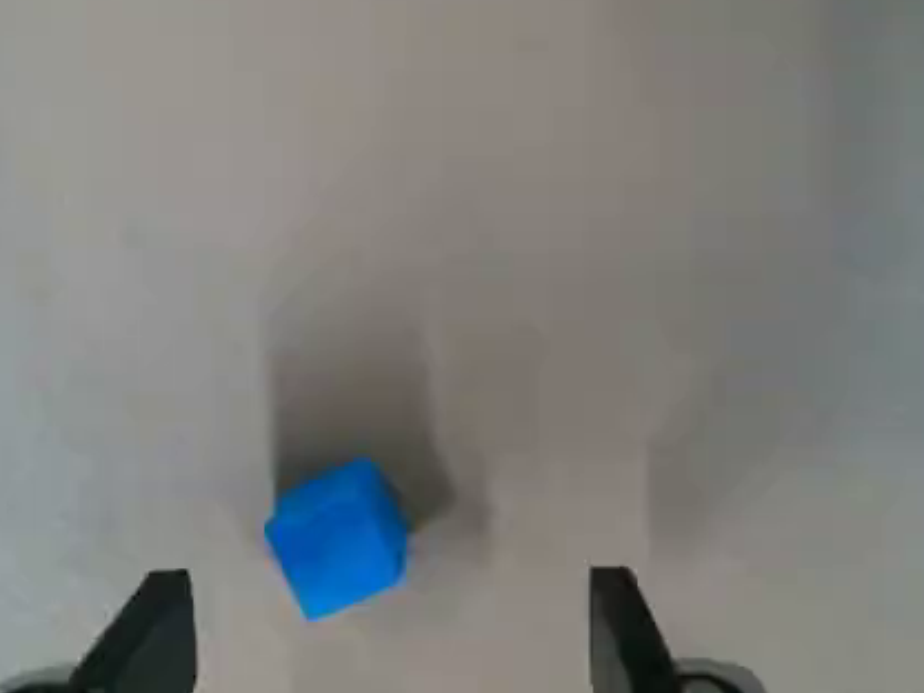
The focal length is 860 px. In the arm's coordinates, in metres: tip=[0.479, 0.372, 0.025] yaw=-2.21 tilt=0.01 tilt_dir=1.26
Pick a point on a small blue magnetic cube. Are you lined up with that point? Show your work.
Small blue magnetic cube: at (336, 538)
Going straight down, the gripper lands at: (398, 584)
Offset right in the picture: about -0.011 m
Offset up in the picture: about 0.009 m
Picture right, in the arm's axes = (cos(yaw), sin(yaw)) = (cos(-2.21), sin(-2.21)) = (-0.597, -0.803)
Picture up, in the arm's axes = (-sin(yaw), cos(yaw)) = (0.803, -0.597)
Move = offset right * picture right + offset up * picture up = -0.011 * (-0.597, -0.803) + 0.009 * (0.803, -0.597) = (0.014, 0.003) m
New position = tip + move = (0.479, 0.372) + (0.014, 0.003) = (0.493, 0.375) m
Length of the move = sqrt(0.014^2 + 0.003^2) = 0.014 m
Lined up (within 0.02 m)? 0.014 < 0.02, so yes
